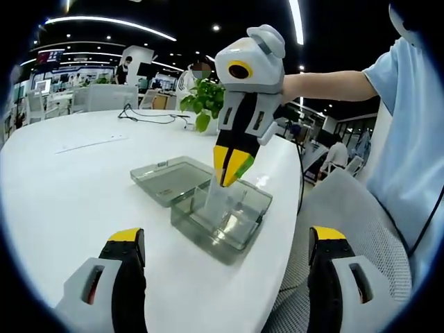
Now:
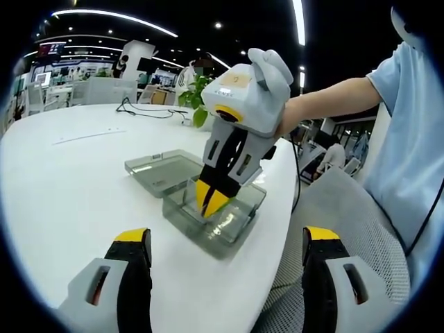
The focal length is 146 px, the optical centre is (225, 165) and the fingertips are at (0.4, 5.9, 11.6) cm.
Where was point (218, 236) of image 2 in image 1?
[223, 241]
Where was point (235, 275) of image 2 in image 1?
[243, 279]
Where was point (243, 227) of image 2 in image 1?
[250, 233]
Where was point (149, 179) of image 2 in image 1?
[155, 188]
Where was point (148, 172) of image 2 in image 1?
[153, 180]
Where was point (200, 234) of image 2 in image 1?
[208, 240]
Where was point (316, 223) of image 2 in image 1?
[322, 224]
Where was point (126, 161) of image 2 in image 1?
[132, 171]
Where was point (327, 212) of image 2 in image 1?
[331, 214]
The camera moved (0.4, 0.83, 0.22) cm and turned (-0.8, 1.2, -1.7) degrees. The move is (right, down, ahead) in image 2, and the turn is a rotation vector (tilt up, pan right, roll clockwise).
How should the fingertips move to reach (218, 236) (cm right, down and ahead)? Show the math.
Same point in image 1: (223, 241)
Lens distortion: small
Corrected for the turn = (223, 241) rotated by (0.8, -1.2, 1.7) degrees = (218, 238)
Parallax in y = 238 - 236 = 2 px, too small to triangulate
Depth ≈ 14.8 cm
Right of the camera ≈ -0.8 cm
Down from the camera ≈ 7.9 cm
From the fingertips = (right, down, depth) - fingertips = (-0.8, 7.9, 14.8) - (0.4, 5.9, 11.6) = (-1.2, 2.0, 3.2) cm
If I closed now, would that point be between the fingertips? no
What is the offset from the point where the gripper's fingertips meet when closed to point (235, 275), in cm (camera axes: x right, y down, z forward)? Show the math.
Same point in image 1: (243, 279)
Lens distortion: too large to triangulate
Depth ≈ 14.7 cm
Right of the camera ≈ 1.3 cm
Down from the camera ≈ 13.9 cm
From the fingertips = (right, down, depth) - fingertips = (1.3, 13.9, 14.7) - (0.4, 5.9, 11.6) = (0.9, 8.0, 3.1) cm
If I closed now, would that point be between the fingertips? no
